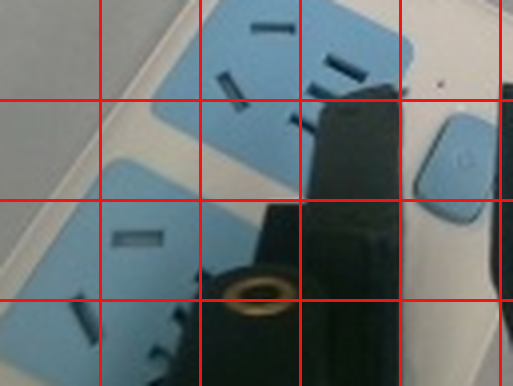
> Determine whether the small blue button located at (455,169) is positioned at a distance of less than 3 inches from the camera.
no
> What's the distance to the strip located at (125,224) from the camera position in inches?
Somewhere near 5.3 inches.
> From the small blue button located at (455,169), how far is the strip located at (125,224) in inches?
The distance is about 2.1 inches.
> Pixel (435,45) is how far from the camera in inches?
5.7 inches or so.
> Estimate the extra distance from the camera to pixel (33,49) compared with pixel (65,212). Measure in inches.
Depth difference is 1.6 inches.
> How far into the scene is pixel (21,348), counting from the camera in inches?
Roughly 5.1 inches from the viewpoint.
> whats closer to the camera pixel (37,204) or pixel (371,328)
Pixel (371,328) is nearer.
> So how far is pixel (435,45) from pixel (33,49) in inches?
Close to 3.2 inches.
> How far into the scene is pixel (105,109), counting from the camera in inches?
Its depth is about 6.8 inches.
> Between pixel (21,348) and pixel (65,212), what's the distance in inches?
About 0.8 inches, straight-line.
